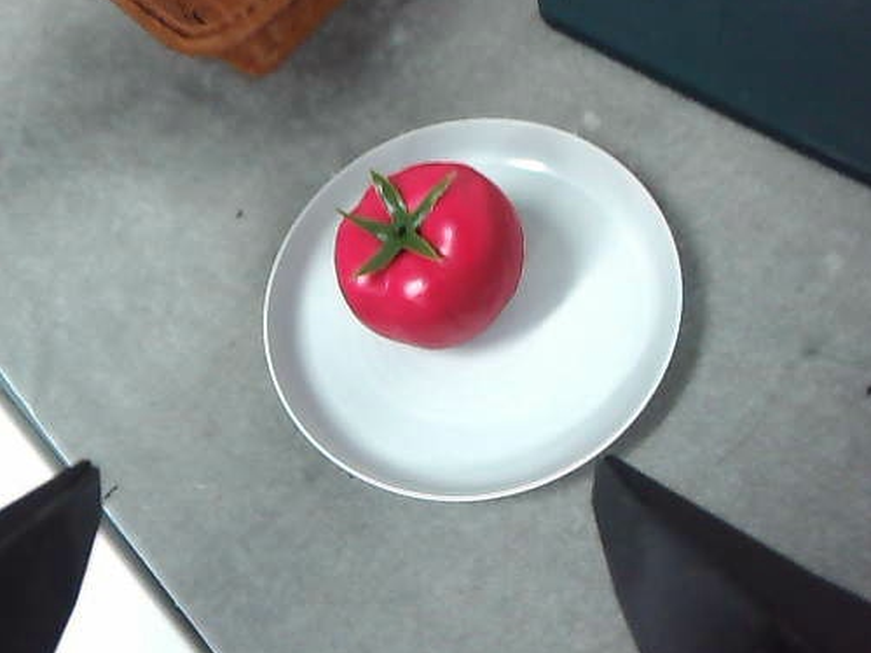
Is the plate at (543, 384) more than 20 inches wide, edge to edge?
No
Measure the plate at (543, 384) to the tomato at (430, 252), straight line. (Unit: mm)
Roughly 81 millimeters in a straight line.
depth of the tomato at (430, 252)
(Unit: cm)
About 30.8 centimeters.
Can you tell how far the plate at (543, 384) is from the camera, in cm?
It's about 33.7 centimeters away.
